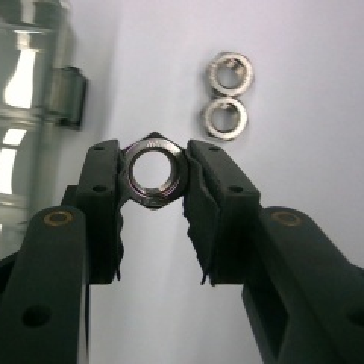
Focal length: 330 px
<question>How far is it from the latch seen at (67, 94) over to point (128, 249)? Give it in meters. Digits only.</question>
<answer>0.084</answer>
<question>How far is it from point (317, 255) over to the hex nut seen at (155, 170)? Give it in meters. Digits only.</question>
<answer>0.114</answer>
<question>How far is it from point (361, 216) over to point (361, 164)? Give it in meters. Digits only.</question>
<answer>0.026</answer>
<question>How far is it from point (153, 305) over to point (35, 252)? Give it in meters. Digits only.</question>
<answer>0.127</answer>
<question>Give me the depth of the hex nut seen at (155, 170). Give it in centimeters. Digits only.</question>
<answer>17.3</answer>
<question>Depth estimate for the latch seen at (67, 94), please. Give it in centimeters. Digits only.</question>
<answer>13.6</answer>
